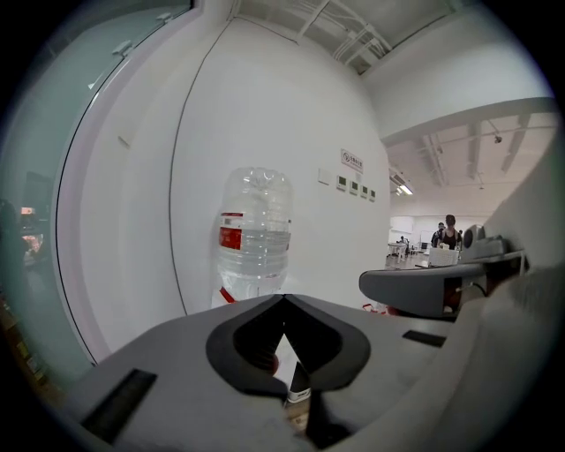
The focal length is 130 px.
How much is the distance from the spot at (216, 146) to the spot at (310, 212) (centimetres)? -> 59.0 cm.
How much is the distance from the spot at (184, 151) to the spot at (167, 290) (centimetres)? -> 61.1 cm.
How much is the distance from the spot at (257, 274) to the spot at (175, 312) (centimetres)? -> 49.5 cm.
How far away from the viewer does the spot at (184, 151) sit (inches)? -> 17.9 in.
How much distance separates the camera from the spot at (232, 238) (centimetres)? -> 37.1 cm.
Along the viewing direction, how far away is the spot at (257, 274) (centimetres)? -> 38.1 cm.
